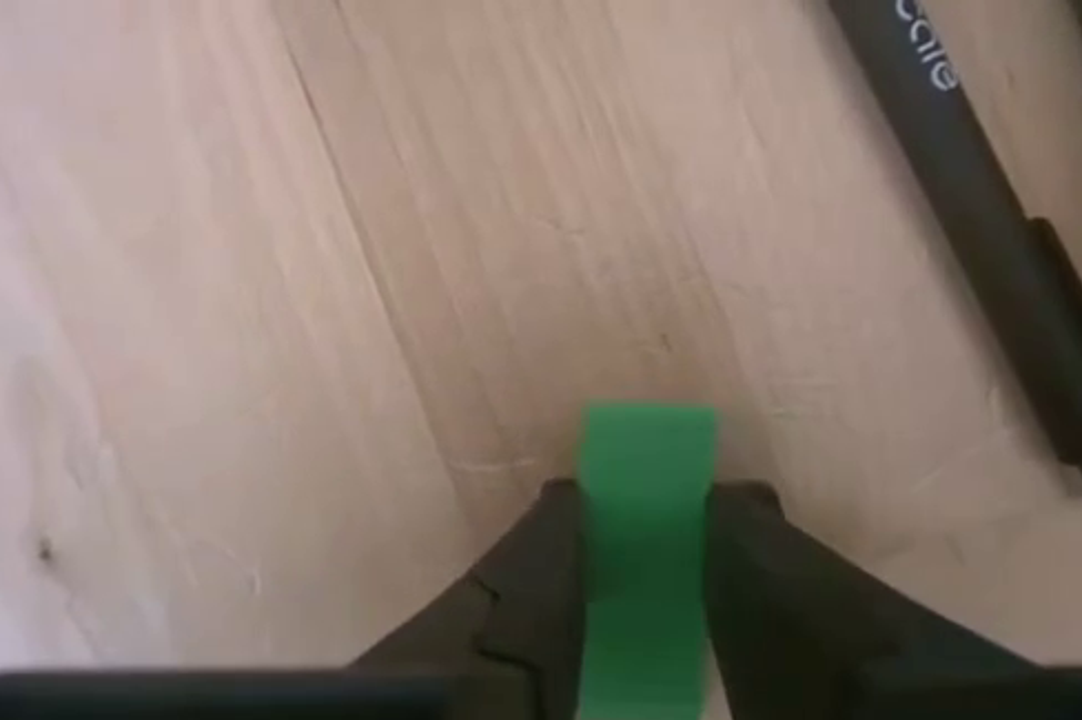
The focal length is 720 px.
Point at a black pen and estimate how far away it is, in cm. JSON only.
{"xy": [1025, 284], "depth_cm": 8.3}
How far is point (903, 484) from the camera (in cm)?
9.2
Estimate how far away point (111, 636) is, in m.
0.093
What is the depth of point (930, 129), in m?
0.082
